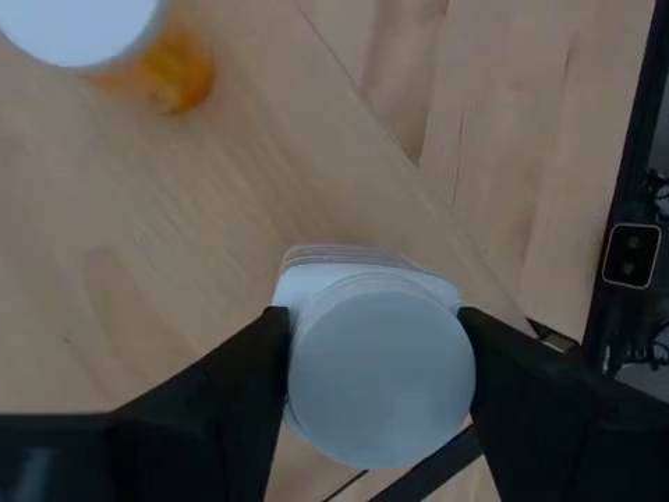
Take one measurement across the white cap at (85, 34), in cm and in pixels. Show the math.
Physical size ≈ 3.5 cm
Edges: (6, 34), (148, 34)
Apparent size = 148 - 6 = 142 px
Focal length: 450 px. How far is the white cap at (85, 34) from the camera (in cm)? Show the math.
Depth = focal length · physical size / apparent size = 450 · 3.5 / 142 = 11.1 cm
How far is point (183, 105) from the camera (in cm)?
17.0
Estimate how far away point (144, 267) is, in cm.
18.0
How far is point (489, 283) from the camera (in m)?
0.187
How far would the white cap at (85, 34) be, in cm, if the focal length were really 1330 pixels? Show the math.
Depth = focal length · physical size / apparent size = 1330 · 3.5 / 142 = 32.8 cm
